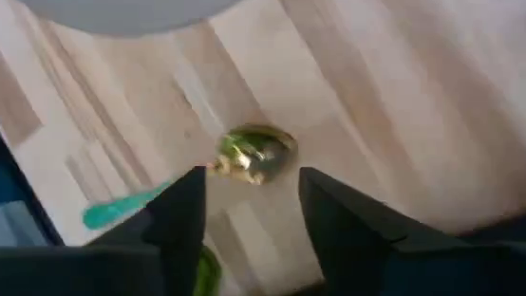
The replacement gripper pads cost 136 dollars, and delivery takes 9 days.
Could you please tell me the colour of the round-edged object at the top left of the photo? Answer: It is grey.
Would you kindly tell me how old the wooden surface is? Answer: I'm sorry, but the age of the wooden surface can't be told from the photo.
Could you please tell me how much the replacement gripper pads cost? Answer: 136 dollars.
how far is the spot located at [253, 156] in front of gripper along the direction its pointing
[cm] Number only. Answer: 9.0
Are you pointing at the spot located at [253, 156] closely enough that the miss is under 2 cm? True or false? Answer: False.
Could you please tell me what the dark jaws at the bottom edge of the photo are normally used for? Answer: They are normally used for gripping and picking up objects.
